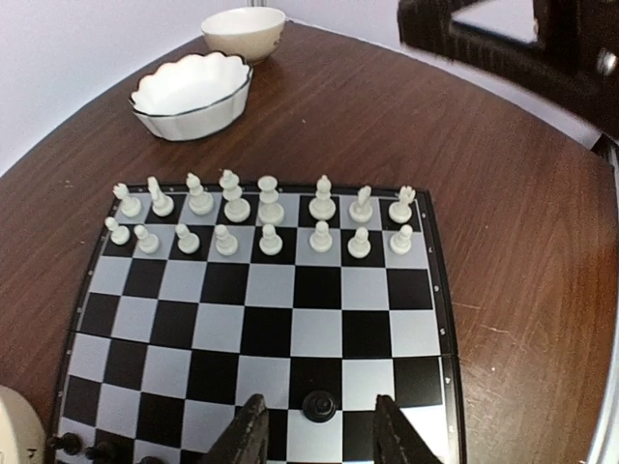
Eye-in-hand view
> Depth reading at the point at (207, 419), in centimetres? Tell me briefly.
Around 16.6 cm.
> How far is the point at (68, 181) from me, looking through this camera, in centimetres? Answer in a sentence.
The camera is 28.6 cm from the point at (68, 181).
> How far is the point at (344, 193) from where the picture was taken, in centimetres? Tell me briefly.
Roughly 25.9 cm from the viewpoint.
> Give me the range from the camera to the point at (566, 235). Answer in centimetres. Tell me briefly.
Around 26.8 cm.
